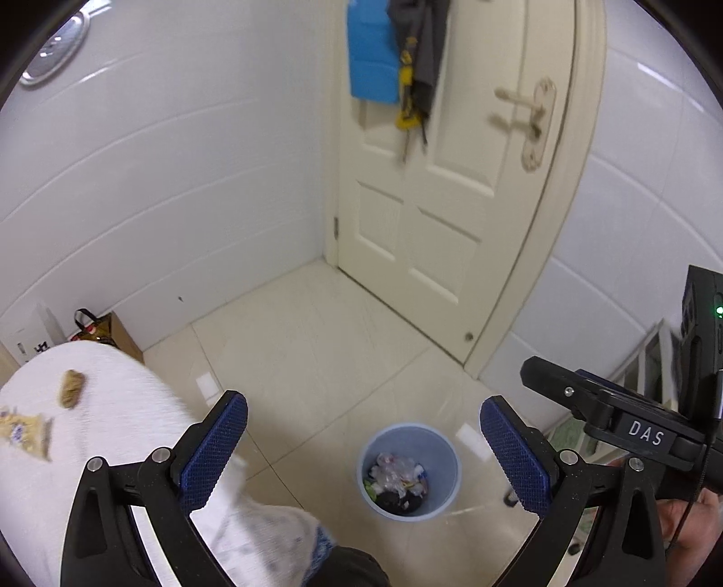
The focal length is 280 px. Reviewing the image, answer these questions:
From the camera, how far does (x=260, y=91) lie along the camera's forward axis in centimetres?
53.3

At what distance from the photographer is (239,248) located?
782 mm

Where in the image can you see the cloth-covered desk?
(117,407)

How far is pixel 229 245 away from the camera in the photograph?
0.758 meters

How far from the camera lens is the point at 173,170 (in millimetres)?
548

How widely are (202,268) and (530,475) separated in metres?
0.889

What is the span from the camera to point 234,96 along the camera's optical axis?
1.674 ft

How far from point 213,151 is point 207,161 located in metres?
0.031

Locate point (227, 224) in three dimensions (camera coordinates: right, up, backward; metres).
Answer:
(-0.387, 0.242, -0.718)

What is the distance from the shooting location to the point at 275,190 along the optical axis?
0.734 m

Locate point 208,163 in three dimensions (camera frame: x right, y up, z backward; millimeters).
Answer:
(-404, 382, -589)

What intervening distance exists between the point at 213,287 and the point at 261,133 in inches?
19.32

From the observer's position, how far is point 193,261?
2.378ft

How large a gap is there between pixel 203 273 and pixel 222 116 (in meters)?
0.466

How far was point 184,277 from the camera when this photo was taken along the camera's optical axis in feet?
2.415
